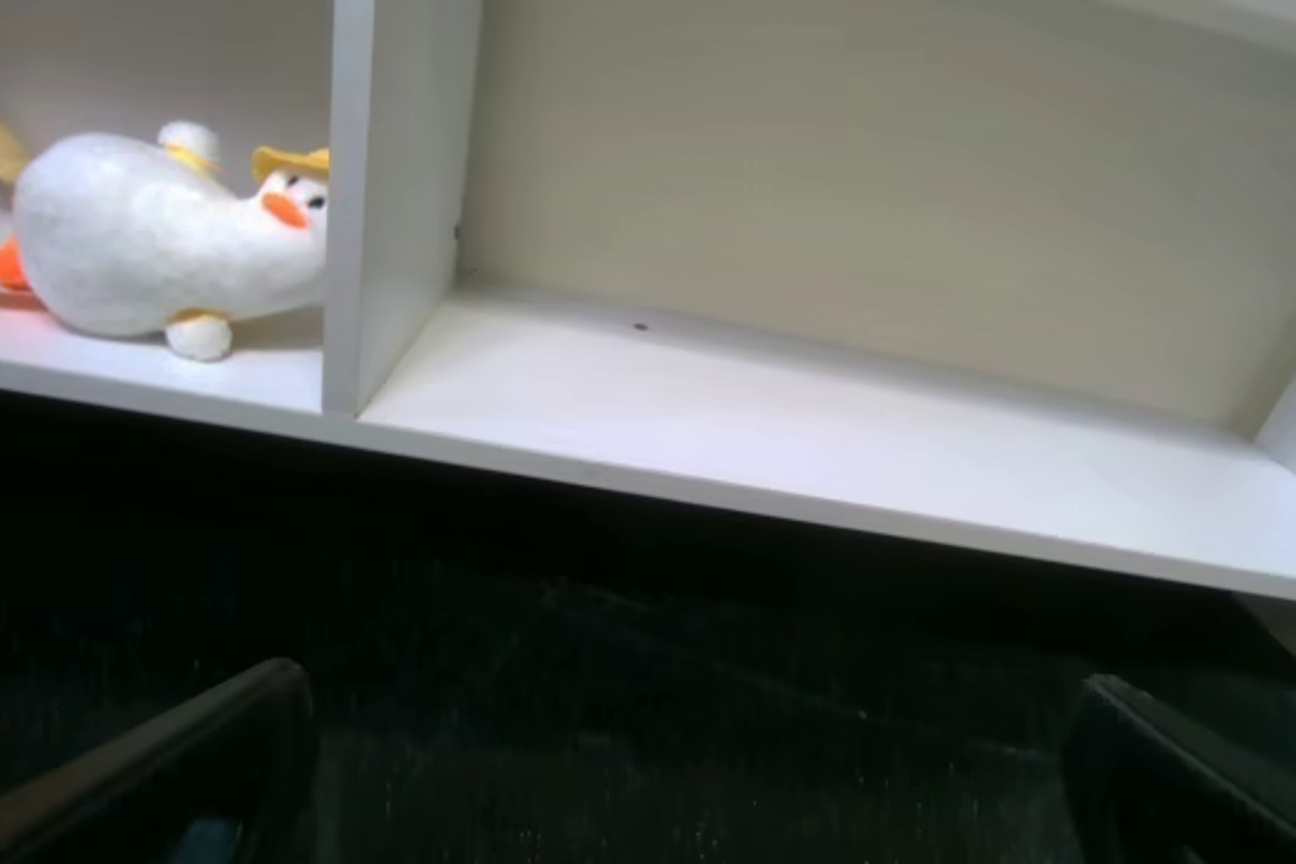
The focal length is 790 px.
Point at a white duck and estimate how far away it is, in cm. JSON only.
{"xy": [157, 255], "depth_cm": 28.2}
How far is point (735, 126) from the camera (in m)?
0.44
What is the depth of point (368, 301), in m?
0.28
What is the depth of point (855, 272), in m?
0.48
